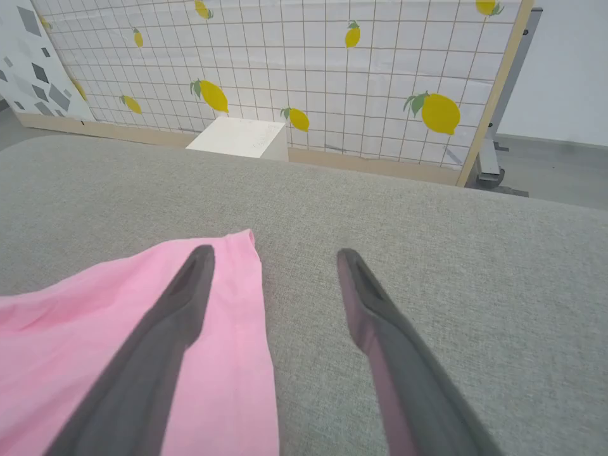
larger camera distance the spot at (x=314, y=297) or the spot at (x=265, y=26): The spot at (x=265, y=26).
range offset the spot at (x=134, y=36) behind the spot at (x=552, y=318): 53.4cm.
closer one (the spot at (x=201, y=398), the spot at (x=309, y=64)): The spot at (x=201, y=398).
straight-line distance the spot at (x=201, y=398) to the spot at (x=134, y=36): 89.3cm.
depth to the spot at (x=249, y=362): 17.4cm.
